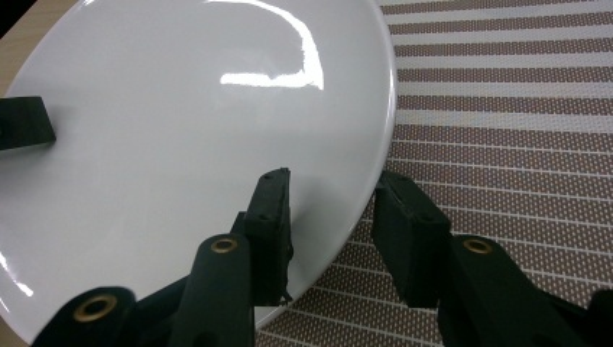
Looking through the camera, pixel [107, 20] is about 174mm away.
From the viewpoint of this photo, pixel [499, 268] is 61mm away.
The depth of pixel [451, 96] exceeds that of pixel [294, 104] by 70mm.
